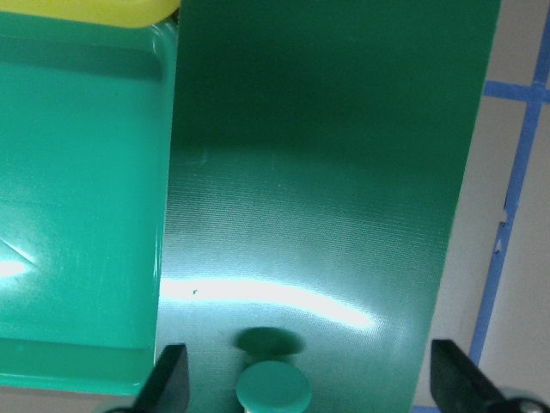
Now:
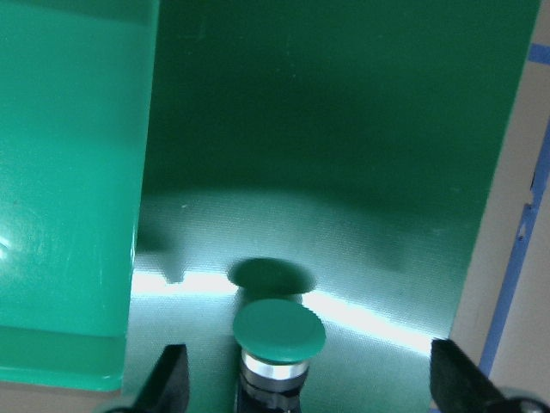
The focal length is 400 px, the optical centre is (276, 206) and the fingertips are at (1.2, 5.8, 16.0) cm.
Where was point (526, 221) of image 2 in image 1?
[501, 237]
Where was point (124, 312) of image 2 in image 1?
[149, 327]
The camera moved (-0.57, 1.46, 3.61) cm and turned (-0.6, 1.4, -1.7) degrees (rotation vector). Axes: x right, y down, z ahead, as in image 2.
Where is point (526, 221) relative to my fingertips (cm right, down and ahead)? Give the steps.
Match in image 1: (501, 237)
Lens distortion: small
With the camera's turn undone = (501, 237) rotated by (0.6, -1.4, 1.7) degrees = (487, 239)
Disparity in x = 487 - 526 = -39 px
Pixels from centre = 487 - 276 = 211 px
Depth = (focal length * move right - pixels from centre * move ahead) / disparity = (400 * (-0.57) - 211 * 3.61) / (-39) = (-228 - 761.71) / (-39) = -989.71 / (-39) = 25.4 cm
Right of the camera = (x - centre x) * depth / focal length = (526 - 276) * 25.4 / 400 = 15.9 cm
Down from the camera = (y - centre y) * depth / focal length = (221 - 206) * 25.4 / 400 = 1.0 cm
From the fingertips = (right, down, depth) - fingertips = (15.9, 1.0, 25.4) - (1.2, 5.8, 16.0) = (14.7, -4.8, 9.4) cm
Between the fingers? no
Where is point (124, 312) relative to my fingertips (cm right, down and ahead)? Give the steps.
Match in image 1: (149, 327)
Lens distortion: small
With the camera's turn undone = (149, 327) rotated by (0.6, -1.4, 1.7) degrees = (135, 319)
Disparity in x = 135 - 124 = 11 px
Pixels from centre = 135 - 276 = -141 px
Depth = (focal length * move right - pixels from centre * move ahead) / disparity = (400 * (-0.57) - (-141) * 3.61) / 11 = (-228 - (-509.01)) / 11 = 281.01 / 11 = 25.5 cm
Right of the camera = (x - centre x) * depth / focal length = (124 - 276) * 25.5 / 400 = -9.7 cm
Down from the camera = (y - centre y) * depth / focal length = (312 - 206) * 25.5 / 400 = 6.8 cm
From the fingertips = (right, down, depth) - fingertips = (-9.7, 6.8, 25.5) - (1.2, 5.8, 16.0) = (-10.9, 1.0, 9.5) cm
Between the fingers? no
